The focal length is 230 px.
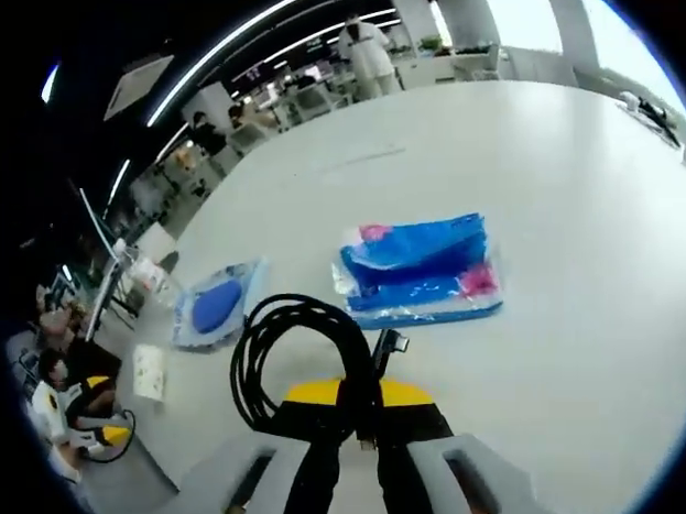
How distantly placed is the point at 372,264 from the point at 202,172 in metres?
4.496

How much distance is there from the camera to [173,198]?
3.812 m

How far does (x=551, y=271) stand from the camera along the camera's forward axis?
141 mm

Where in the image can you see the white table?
(564, 193)

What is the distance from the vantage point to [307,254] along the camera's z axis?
0.285 meters

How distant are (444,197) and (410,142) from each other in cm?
19.2

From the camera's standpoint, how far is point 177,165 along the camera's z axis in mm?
3572

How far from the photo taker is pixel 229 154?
116.85 inches

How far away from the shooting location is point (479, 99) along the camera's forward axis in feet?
1.465

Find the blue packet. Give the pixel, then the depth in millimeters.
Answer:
[422,270], 183 millimeters

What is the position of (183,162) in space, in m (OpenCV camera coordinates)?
(-3.199, -1.928, 3.575)

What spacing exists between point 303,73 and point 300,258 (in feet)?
10.795

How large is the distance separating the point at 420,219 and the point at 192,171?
4.792 metres

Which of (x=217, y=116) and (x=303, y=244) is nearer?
(x=303, y=244)

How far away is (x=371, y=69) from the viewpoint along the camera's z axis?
1823 millimetres

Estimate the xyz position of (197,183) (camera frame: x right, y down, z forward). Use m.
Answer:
(-2.733, -1.413, 3.608)

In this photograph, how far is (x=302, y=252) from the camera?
0.958 ft

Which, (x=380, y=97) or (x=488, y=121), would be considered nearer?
(x=488, y=121)

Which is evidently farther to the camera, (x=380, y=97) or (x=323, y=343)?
(x=380, y=97)

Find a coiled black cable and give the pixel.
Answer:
(294, 352)
